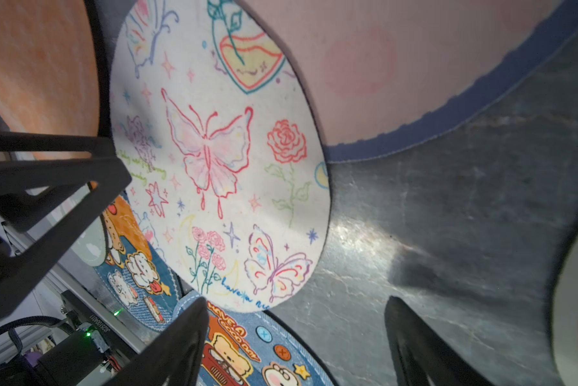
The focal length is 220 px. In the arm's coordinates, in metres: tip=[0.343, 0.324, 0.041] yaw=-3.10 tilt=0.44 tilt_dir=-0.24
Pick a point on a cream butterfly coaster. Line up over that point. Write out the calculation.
Cream butterfly coaster: pixel (219, 160)
Spot straight below the gripper: (316, 272)
Offset right in the picture ~ -0.059 m
Offset up in the picture ~ 0.052 m
Picture right, in the arm's axes = (cos(yaw), sin(yaw)) = (cos(-3.10), sin(-3.10)) = (-0.999, -0.042)
Picture up, in the arm's axes = (-sin(yaw), cos(yaw)) = (0.042, -0.999)
Move = offset right * picture right + offset up * picture up = -0.059 * (-0.999, -0.042) + 0.052 * (0.042, -0.999) = (0.061, -0.049) m
New position = tip + move = (0.343, 0.324) + (0.061, -0.049) = (0.404, 0.275) m
Distance to move = sqrt(0.061**2 + (-0.049)**2) = 0.078 m
Lined up already (within 0.02 m)? 0.078 >= 0.02, so no
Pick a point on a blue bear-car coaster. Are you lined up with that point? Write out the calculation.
Blue bear-car coaster: pixel (252, 351)
Spot straight below the gripper: (316, 272)
Offset right in the picture ~ -0.051 m
Offset up in the picture ~ -0.091 m
Picture right, in the arm's axes = (cos(yaw), sin(yaw)) = (cos(-3.10), sin(-3.10)) = (-0.999, -0.042)
Picture up, in the arm's axes = (-sin(yaw), cos(yaw)) = (0.042, -0.999)
Move = offset right * picture right + offset up * picture up = -0.051 * (-0.999, -0.042) + (-0.091) * (0.042, -0.999) = (0.047, 0.093) m
New position = tip + move = (0.343, 0.324) + (0.047, 0.093) = (0.390, 0.417) m
Distance to move = sqrt(0.047**2 + 0.093**2) = 0.104 m
Lined up (within 0.02 m)? 0.104 >= 0.02, so no
